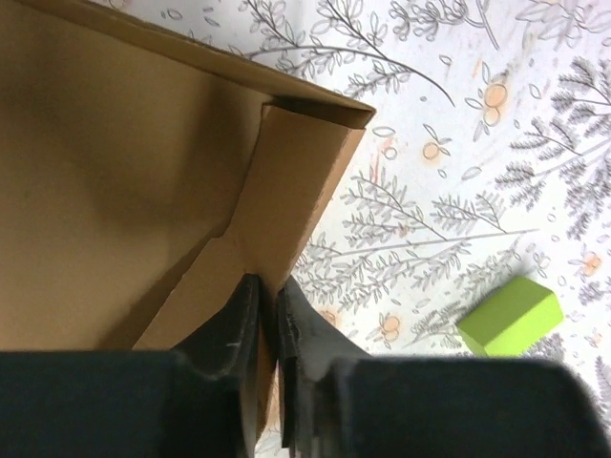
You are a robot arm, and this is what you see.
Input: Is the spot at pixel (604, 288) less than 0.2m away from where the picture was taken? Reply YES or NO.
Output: NO
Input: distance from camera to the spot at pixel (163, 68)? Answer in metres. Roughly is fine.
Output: The depth is 0.15m.
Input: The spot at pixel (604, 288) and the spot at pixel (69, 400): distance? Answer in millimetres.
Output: Around 344mm.
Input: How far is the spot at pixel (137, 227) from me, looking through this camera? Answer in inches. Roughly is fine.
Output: Close to 6in.
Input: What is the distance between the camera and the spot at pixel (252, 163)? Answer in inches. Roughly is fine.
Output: About 7in.
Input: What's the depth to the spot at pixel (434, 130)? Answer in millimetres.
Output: The camera is 207mm from the spot at pixel (434, 130).
